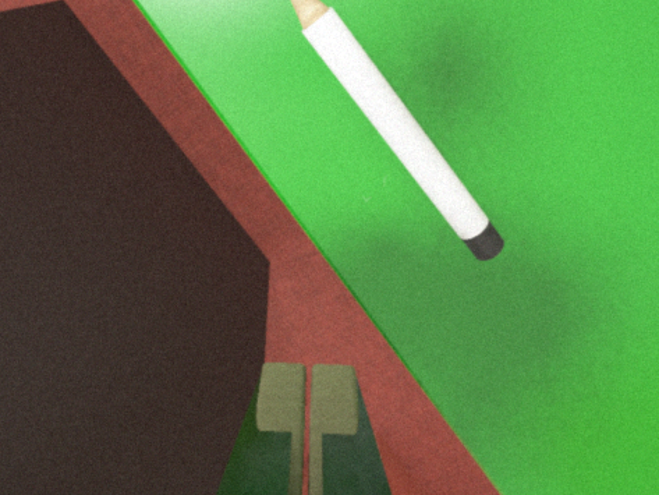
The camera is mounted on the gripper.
I'd like the distance from the camera to point 241,195. About 119.2 centimetres
From where this photo was taken, how far away is point 116,459? About 54.3 centimetres
How much distance separates the camera from the marker at 393,120? About 20.4 centimetres
